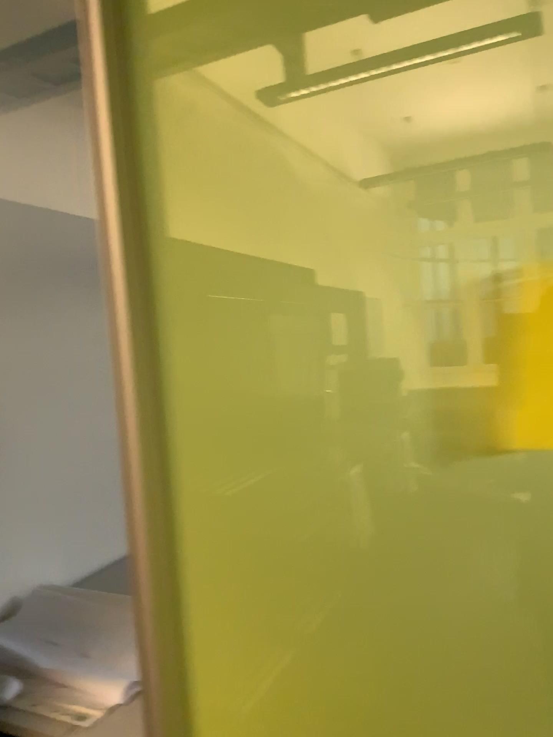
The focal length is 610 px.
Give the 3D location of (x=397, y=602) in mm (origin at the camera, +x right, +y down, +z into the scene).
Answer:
(171, 337, 854)

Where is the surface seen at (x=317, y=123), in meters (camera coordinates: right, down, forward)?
(0.06, -0.33, 0.87)

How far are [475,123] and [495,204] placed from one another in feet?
0.35

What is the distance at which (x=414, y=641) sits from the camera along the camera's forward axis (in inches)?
33.3

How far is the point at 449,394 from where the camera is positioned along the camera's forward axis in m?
0.80

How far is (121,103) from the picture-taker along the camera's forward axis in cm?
95

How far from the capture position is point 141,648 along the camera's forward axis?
1.01 metres

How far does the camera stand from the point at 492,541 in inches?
31.2

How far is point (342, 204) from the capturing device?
2.81 feet

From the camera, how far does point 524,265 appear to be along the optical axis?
0.75m

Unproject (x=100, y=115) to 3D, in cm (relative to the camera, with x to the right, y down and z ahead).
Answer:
(-27, -38, 96)

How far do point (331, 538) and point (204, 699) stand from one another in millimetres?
372

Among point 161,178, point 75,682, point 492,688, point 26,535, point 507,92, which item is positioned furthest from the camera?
point 26,535

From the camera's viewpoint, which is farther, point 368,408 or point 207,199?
point 207,199

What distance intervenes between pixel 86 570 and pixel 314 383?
1.62m

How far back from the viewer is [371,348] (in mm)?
850

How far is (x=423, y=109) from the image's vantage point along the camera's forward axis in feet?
2.62

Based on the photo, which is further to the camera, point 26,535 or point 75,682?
point 26,535

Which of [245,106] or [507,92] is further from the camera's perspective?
[245,106]

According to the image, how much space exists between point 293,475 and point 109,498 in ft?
4.95

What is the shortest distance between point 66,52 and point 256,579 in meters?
1.96

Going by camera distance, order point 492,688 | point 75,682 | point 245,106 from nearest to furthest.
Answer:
point 492,688
point 245,106
point 75,682

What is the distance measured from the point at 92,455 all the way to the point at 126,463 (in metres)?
1.31
